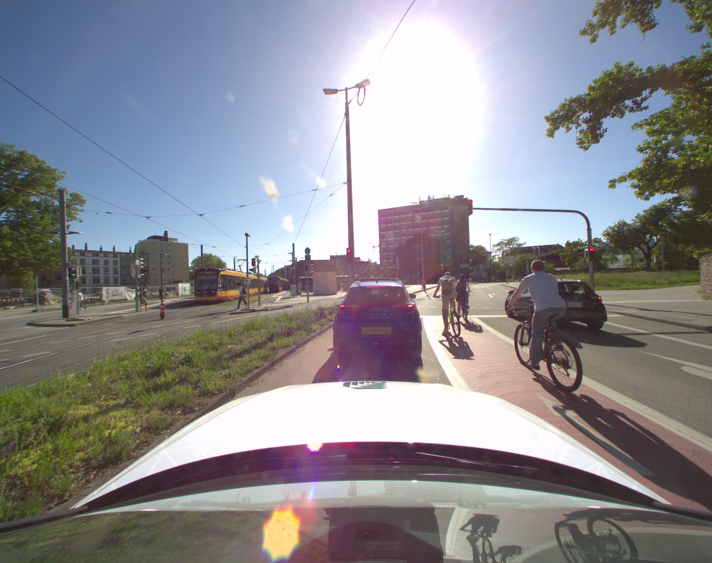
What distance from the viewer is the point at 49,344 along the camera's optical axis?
795 cm

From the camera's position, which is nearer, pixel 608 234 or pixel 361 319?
pixel 361 319

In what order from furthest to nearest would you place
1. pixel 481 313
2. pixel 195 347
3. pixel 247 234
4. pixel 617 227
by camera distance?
pixel 617 227
pixel 247 234
pixel 481 313
pixel 195 347

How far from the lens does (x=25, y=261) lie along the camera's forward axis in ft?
119

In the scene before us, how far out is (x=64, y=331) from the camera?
10.7 m

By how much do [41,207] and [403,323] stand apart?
56198 mm

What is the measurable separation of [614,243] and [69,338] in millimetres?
62440

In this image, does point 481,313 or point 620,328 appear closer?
point 620,328

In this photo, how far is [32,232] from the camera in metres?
32.7

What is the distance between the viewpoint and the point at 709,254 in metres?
13.9

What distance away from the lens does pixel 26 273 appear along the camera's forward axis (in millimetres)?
37606

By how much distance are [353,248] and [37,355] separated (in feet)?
38.1

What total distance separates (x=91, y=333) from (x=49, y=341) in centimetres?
123

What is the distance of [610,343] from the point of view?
614 cm

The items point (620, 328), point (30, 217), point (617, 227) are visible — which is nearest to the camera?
point (620, 328)

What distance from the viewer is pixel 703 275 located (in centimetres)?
1540

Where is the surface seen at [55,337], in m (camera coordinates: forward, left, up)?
(9.36, 10.72, -1.98)

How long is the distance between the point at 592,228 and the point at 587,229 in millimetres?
299

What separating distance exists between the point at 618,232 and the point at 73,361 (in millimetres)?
60614

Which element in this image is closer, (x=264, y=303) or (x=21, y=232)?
(x=264, y=303)

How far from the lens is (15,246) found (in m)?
32.0

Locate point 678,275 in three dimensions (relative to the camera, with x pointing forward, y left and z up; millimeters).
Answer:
(28875, -34468, 435)

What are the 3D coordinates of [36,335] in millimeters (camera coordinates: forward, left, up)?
(10015, 12211, -2061)
